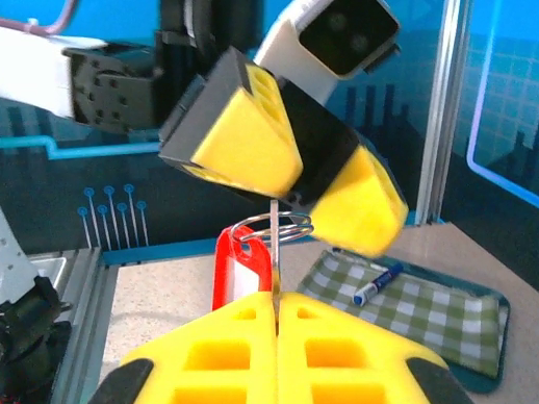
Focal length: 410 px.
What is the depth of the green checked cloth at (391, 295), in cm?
61.2
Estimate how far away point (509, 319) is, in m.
0.63
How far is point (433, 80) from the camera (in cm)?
85.9
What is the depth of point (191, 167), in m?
0.16
